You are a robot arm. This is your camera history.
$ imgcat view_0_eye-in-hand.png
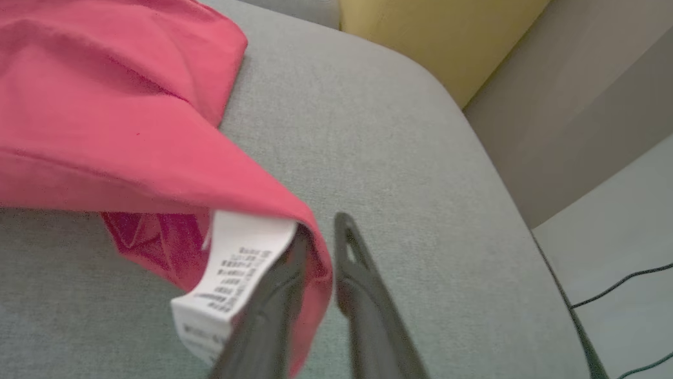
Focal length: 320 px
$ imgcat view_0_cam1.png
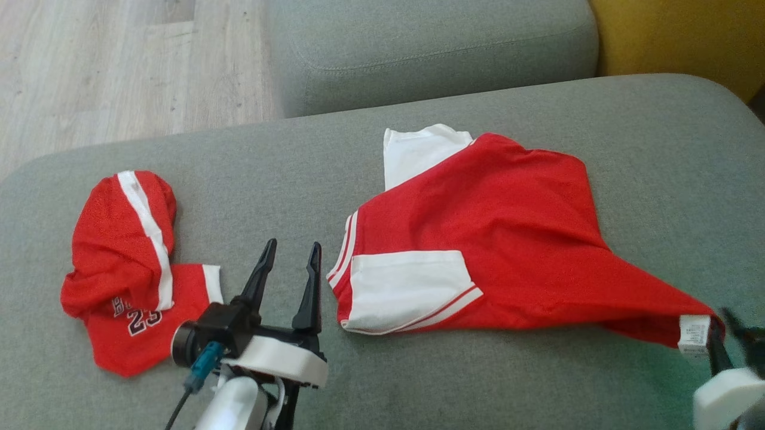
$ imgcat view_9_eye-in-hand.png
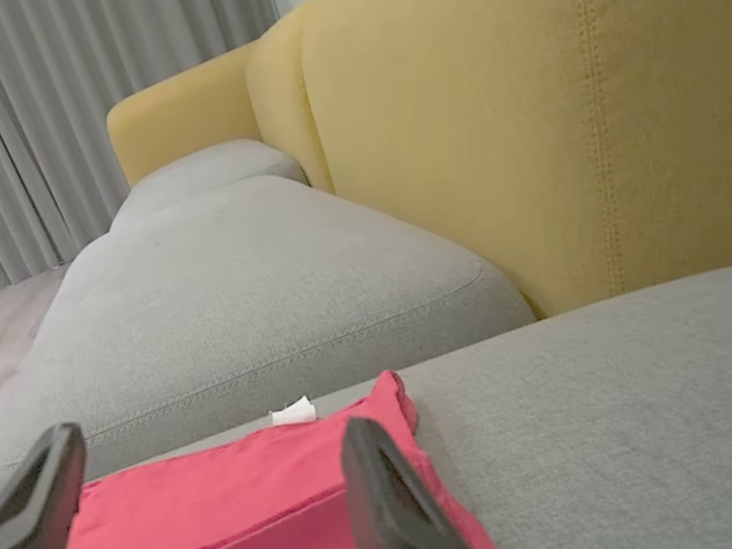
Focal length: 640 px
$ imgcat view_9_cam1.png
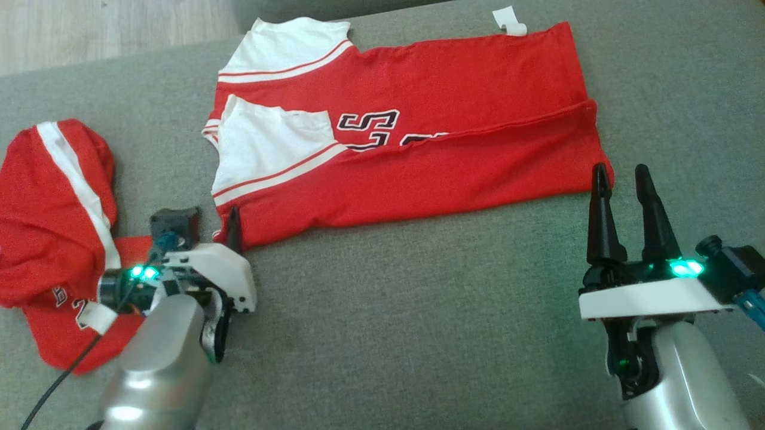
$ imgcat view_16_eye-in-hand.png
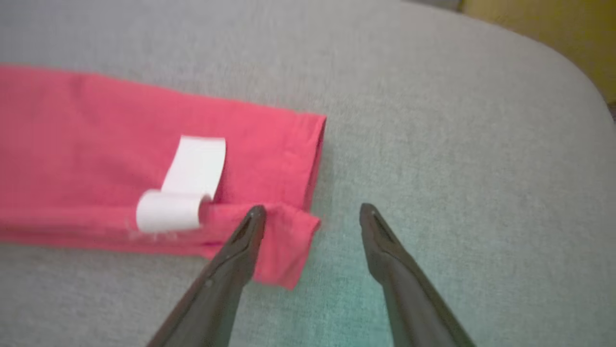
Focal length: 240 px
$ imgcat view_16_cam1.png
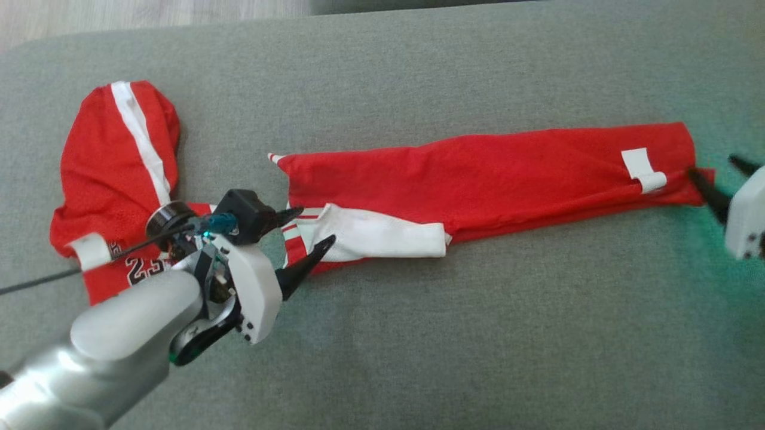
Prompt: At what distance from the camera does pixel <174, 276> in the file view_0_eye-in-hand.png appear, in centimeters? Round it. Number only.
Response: 16

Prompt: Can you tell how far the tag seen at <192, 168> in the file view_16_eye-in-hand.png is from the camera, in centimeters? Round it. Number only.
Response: 13

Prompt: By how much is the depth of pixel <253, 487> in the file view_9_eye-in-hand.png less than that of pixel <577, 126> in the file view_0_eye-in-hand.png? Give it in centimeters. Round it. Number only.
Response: 26

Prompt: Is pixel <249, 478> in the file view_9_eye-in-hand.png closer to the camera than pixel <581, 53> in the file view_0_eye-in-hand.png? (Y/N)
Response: Y

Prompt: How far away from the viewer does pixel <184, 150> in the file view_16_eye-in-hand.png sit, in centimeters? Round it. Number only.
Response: 13

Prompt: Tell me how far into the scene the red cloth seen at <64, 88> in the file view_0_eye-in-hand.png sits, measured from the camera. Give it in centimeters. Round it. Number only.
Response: 18

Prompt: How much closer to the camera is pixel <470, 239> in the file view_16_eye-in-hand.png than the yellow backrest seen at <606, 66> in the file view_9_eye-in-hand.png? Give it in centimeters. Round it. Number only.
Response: 39

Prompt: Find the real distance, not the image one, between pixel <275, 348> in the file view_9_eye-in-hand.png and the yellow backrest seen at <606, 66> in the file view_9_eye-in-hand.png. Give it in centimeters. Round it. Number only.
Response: 33

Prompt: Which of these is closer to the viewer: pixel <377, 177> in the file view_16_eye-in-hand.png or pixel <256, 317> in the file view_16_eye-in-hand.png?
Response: pixel <256, 317> in the file view_16_eye-in-hand.png

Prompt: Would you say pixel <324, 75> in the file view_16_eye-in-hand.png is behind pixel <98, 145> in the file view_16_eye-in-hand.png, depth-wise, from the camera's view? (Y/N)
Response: Y

